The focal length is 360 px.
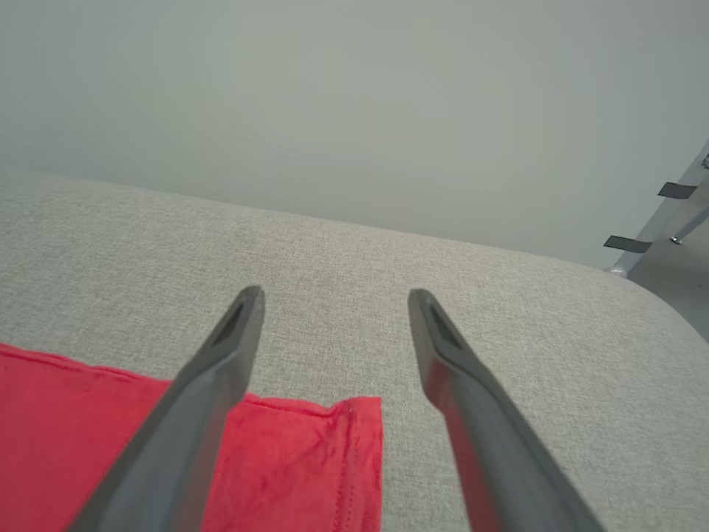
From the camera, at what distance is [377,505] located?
14.9 centimetres

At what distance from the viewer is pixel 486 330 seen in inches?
9.87

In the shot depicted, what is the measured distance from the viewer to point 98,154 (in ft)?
1.800

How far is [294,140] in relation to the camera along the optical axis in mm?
509

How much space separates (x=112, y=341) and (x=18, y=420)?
2.06 inches

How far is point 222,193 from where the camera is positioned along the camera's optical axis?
0.572 meters

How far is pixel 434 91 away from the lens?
17.99 inches

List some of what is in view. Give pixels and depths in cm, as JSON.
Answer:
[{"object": "pale wall", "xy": [324, 88], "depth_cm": 46.3}]

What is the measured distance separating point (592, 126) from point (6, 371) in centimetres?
60.3

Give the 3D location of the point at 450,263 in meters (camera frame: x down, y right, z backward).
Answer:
(-0.002, 0.081, -0.317)

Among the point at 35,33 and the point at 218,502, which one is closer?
the point at 218,502

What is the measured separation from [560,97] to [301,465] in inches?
19.45

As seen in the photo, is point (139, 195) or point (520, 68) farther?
point (520, 68)

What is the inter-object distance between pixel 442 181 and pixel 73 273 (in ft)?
1.495

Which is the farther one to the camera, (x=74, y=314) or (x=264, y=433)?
(x=74, y=314)

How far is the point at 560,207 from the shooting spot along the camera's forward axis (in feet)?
1.777

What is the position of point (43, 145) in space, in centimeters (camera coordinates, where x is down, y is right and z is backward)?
(-20.2, -51.7, -54.7)

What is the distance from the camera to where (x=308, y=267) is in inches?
10.67
